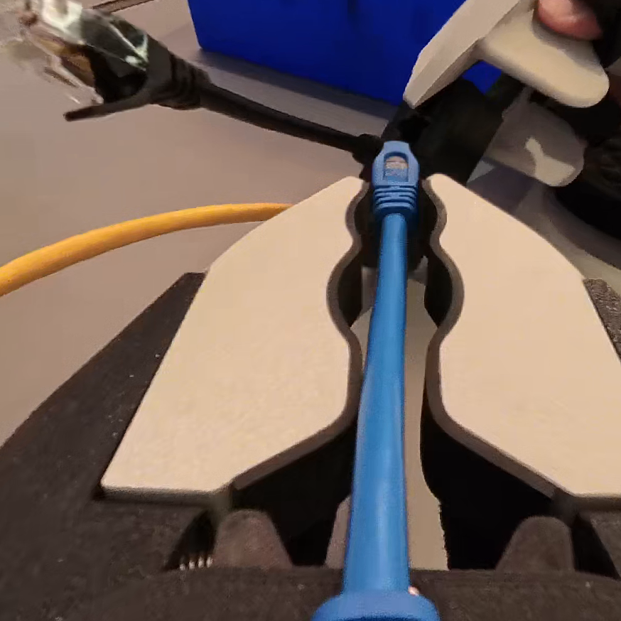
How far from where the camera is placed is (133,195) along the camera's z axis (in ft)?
1.022

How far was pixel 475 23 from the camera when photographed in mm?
183

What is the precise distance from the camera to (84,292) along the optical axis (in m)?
0.267

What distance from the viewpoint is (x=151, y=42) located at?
0.091 metres

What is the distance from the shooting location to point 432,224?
0.367ft

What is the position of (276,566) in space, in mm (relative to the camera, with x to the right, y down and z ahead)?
(-2, 24, 62)

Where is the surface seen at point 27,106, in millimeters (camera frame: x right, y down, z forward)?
(-171, -130, 371)

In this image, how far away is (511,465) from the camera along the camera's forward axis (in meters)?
0.067

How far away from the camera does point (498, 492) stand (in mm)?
69

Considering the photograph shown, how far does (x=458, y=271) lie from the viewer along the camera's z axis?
0.309 feet

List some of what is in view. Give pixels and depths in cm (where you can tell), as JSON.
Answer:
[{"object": "clear plug", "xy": [28, 28]}, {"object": "blue cord", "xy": [386, 349]}, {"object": "blue bin", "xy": [309, 9], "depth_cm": 34.6}]
